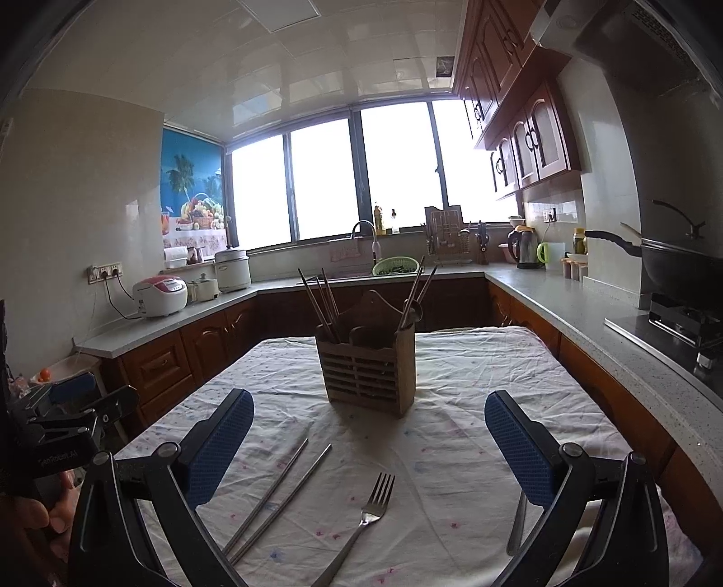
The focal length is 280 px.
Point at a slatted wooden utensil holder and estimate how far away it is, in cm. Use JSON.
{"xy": [370, 371], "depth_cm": 41.0}
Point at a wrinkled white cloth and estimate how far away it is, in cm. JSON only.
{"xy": [445, 526], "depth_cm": 20.2}
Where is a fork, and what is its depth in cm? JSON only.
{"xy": [375, 508], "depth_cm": 24.0}
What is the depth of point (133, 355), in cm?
80.1
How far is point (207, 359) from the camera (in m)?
1.255
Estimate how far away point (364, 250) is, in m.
2.080
